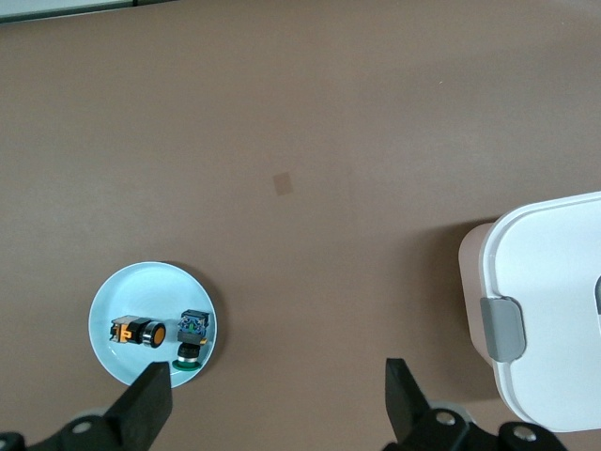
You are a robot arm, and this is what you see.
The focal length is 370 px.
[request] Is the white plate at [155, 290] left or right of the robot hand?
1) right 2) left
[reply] 2
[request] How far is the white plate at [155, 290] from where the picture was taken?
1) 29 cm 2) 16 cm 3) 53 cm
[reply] 3
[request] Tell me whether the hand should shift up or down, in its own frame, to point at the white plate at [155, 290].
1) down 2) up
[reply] 1
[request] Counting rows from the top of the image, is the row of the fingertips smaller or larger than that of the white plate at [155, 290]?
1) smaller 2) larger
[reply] 2
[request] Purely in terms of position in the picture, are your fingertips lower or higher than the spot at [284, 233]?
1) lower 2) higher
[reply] 1
